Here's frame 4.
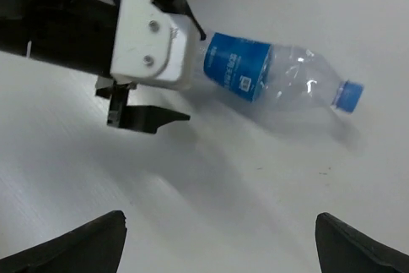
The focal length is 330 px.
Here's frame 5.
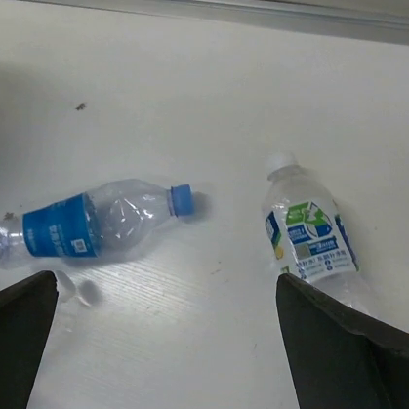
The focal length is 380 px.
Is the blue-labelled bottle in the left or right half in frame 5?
left
